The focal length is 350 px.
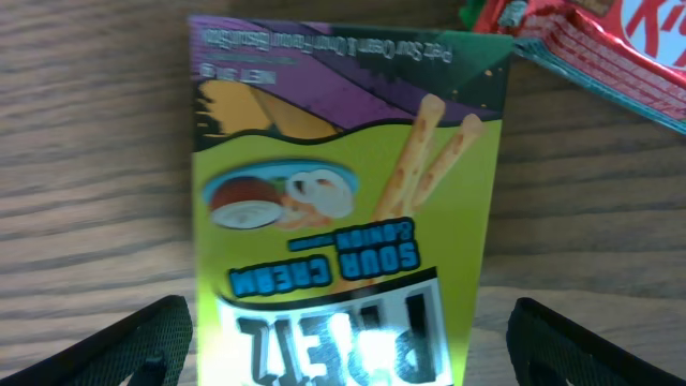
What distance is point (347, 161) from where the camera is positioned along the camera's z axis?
88 mm

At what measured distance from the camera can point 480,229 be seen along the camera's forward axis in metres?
0.092

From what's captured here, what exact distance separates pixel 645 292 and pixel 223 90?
0.502 feet

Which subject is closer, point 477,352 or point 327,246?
point 327,246

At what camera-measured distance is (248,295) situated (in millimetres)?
95

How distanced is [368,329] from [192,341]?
2.88 inches

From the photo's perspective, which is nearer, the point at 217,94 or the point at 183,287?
the point at 217,94

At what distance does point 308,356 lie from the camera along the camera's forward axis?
0.322ft

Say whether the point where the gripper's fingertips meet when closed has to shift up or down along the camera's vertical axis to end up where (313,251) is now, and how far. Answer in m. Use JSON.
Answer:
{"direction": "up", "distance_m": 0.018}

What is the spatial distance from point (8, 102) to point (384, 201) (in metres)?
0.129

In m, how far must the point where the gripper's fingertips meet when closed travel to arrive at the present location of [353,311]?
0.003

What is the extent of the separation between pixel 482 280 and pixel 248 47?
105 mm

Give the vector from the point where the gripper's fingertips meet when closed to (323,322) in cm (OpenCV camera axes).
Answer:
(-0.5, 0.2, 0.1)

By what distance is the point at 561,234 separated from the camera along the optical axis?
0.388 feet

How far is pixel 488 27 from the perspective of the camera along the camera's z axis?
0.311 feet

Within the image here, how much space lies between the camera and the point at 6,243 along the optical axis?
0.408ft

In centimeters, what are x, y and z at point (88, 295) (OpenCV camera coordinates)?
(-9.5, 3.8, 12.7)

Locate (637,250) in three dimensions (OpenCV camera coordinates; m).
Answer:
(0.100, 0.020, 0.119)

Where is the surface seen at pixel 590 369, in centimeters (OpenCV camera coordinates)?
(4.5, 3.3, 6.4)

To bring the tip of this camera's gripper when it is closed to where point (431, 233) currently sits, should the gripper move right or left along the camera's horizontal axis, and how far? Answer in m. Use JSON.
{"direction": "right", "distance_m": 0.023}

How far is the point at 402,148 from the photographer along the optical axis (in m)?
0.088

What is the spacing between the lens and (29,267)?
0.126 metres

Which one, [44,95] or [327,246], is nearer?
[327,246]

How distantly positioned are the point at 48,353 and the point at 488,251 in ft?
0.554
